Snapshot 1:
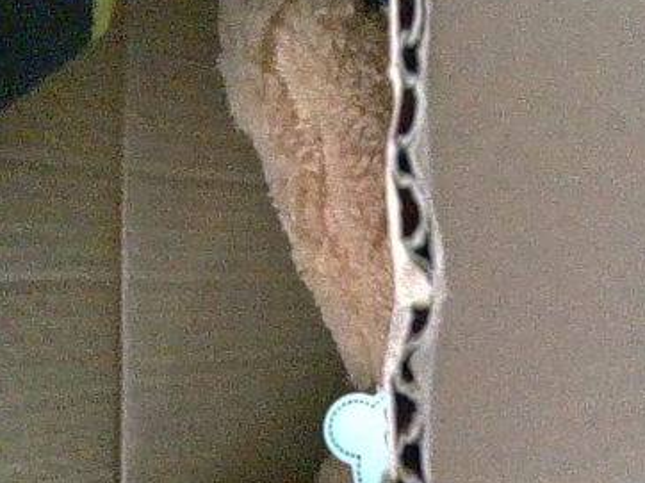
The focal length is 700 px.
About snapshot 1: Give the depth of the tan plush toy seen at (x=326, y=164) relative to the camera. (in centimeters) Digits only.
18.9
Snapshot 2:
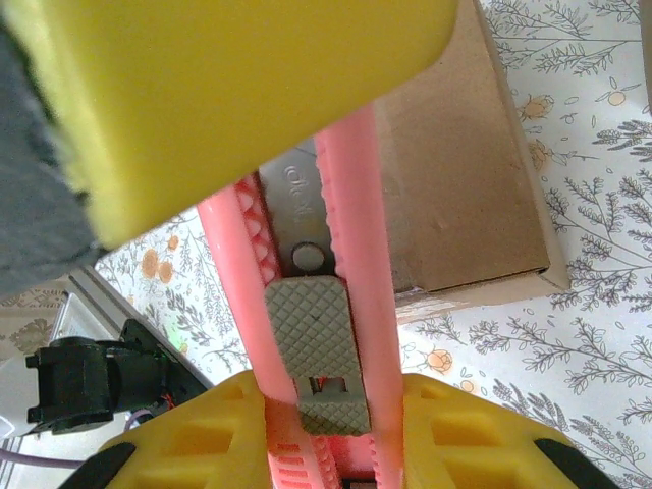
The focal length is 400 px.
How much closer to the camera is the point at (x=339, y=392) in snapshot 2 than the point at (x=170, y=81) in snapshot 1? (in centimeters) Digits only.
13.0
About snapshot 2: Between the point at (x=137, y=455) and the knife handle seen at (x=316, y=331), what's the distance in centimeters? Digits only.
3.4
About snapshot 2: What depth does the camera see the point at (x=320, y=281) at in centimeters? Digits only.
6.6
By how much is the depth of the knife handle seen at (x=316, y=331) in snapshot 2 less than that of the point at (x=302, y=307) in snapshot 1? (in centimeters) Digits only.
16.6
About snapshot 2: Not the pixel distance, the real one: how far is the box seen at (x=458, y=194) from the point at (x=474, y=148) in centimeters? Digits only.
1.8
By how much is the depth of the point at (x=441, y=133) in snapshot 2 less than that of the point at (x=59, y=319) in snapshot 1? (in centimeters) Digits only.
4.6
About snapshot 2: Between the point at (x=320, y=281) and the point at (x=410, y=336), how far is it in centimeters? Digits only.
27.0
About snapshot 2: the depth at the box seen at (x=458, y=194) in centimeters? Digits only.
14.4
